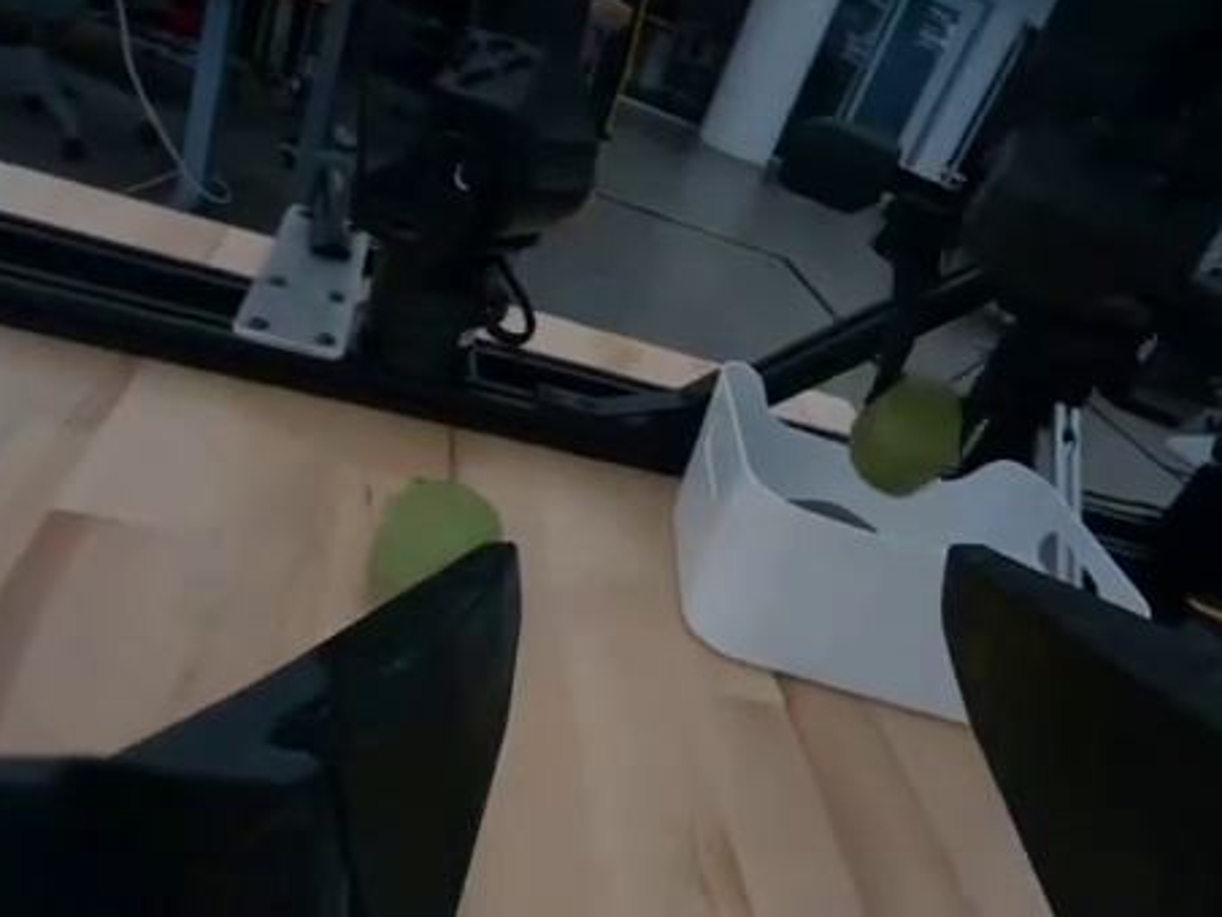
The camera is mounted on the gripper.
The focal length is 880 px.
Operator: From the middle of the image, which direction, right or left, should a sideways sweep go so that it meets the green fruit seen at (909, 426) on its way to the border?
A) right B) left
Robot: A
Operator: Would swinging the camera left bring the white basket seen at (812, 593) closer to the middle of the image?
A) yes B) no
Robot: B
